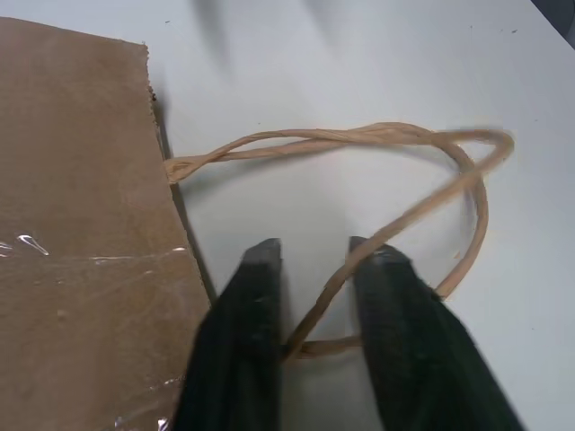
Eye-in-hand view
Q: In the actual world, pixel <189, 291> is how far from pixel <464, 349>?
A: 6.8 centimetres.
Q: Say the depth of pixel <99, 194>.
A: 10.5 centimetres.
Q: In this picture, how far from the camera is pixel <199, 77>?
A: 15.3 centimetres.
